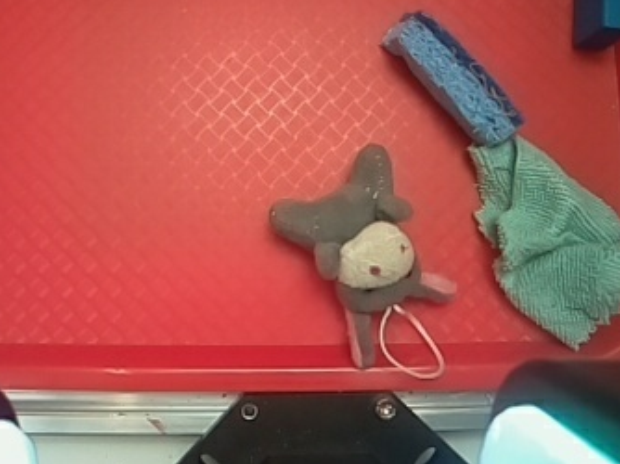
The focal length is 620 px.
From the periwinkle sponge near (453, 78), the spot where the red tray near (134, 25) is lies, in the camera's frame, 153 mm to the left, 34 mm up and 33 mm forward.
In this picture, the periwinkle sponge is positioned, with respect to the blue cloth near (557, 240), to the left.
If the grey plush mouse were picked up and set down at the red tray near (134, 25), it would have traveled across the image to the left.
